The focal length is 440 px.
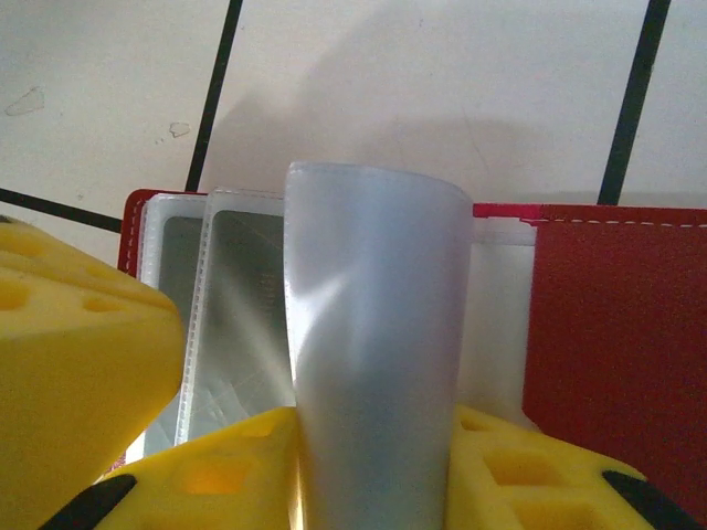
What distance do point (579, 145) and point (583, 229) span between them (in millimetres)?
19

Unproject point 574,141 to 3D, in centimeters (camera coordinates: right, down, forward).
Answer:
(4.8, -2.7, 9.3)

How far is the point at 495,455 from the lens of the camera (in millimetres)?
69

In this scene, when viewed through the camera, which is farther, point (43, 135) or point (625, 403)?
point (43, 135)

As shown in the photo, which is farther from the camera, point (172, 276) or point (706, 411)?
point (172, 276)

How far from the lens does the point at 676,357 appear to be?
0.271 feet

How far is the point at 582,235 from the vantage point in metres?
0.088

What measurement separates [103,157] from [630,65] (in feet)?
0.444

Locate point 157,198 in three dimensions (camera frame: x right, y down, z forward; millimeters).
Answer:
(-49, -18, 110)

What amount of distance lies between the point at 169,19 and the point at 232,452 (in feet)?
0.381

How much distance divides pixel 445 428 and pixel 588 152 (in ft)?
0.213

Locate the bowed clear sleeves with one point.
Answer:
[375,332]

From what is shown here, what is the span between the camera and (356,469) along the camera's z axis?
0.081 meters

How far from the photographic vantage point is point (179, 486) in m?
0.065

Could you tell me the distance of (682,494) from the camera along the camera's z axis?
0.082 metres

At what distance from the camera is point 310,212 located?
78 millimetres

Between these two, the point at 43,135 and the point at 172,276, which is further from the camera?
the point at 43,135

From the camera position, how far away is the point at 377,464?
7.9cm
